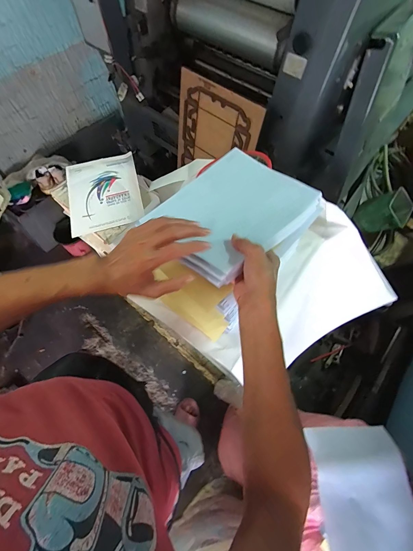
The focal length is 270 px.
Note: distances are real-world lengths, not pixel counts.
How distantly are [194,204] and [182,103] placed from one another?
859mm

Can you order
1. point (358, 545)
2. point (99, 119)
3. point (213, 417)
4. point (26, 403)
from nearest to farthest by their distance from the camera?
1. point (26, 403)
2. point (358, 545)
3. point (213, 417)
4. point (99, 119)

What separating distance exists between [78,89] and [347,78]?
1.63 metres

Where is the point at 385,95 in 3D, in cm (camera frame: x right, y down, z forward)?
(68.9, -69.3, 103.5)

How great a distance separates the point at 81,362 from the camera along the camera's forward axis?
530 mm

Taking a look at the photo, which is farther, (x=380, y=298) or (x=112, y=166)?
(x=112, y=166)

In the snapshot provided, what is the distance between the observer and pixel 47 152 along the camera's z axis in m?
1.80

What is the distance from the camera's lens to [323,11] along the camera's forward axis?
2.607 ft

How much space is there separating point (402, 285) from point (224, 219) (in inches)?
48.12

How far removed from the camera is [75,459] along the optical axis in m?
0.24

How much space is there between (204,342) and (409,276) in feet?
4.06

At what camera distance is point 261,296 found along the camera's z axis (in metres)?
0.36

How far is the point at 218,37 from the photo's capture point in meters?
1.20

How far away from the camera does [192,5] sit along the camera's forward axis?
114.6 centimetres

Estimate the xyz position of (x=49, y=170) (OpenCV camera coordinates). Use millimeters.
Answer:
(-931, -622, 1593)

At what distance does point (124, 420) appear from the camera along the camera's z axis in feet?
1.25

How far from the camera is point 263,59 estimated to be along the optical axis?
1.11 meters

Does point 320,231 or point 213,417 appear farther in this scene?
point 213,417

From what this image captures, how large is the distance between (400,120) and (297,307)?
6.249 feet

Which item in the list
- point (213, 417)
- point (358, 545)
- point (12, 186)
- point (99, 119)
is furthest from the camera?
point (99, 119)

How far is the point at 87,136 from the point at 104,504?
2138mm

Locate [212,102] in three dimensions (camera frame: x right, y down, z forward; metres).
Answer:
(0.022, -0.678, 1.054)

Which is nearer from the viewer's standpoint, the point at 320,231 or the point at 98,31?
the point at 320,231
